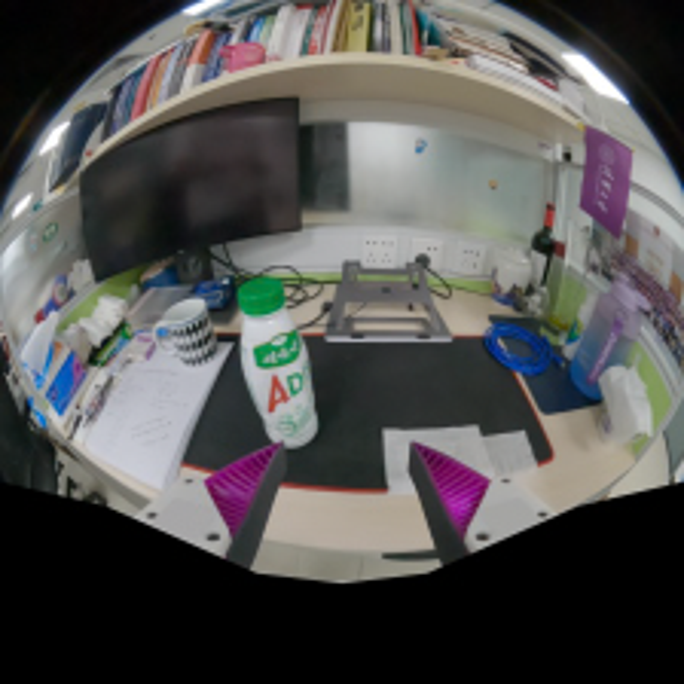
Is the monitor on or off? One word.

Off

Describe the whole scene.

A fisheye view shows a cluttered desk with a black mat, a white bottle with a green cap, a patterned mug, papers and a grey metal stand. A dark monitor sits at the back left, under a curved-looking shelf full of books. Two gripper fingers with purple inner faces reach in from the bottom.

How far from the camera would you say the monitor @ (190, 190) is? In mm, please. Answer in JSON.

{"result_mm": 422}

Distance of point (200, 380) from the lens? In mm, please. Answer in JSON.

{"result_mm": 384}

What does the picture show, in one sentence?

A gripper faces a cluttered office desk holding a bottle, a mug, papers and a monitor beneath a bookshelf.

